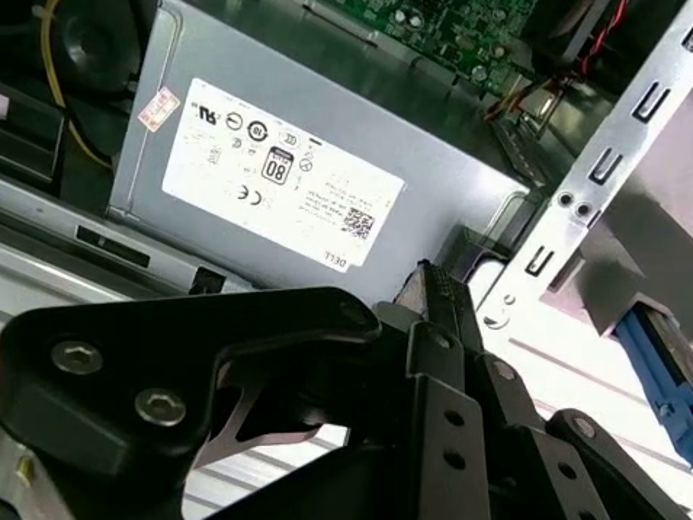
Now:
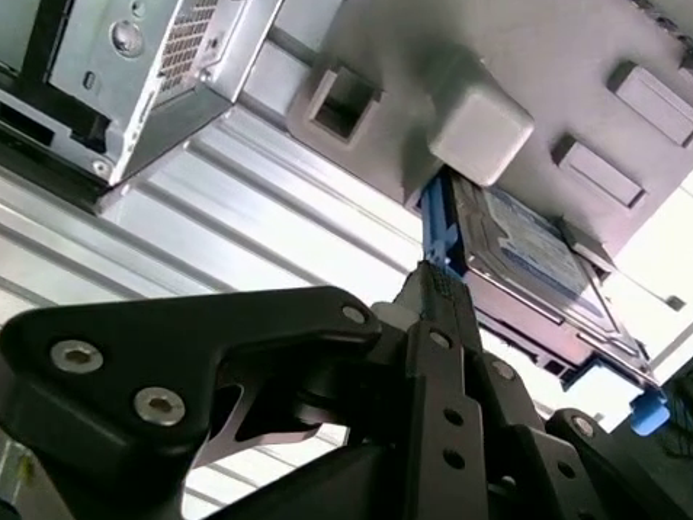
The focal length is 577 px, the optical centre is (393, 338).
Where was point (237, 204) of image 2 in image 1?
hidden
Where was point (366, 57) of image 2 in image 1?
hidden
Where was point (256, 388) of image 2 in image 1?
on the gripper
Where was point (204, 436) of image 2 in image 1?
on the gripper
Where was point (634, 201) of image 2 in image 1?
out of view
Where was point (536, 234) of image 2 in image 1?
out of view
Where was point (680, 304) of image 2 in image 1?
out of view
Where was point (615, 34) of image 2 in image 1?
out of view
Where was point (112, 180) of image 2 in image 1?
hidden
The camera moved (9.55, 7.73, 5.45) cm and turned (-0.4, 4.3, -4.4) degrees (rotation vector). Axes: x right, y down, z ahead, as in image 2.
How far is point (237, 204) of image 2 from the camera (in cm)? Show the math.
Same point in image 1: hidden, so can't triangulate
Estimated depth ≈ 36.2 cm
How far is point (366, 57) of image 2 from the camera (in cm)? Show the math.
Same point in image 1: hidden, so can't triangulate
Estimated depth ≈ 31.1 cm
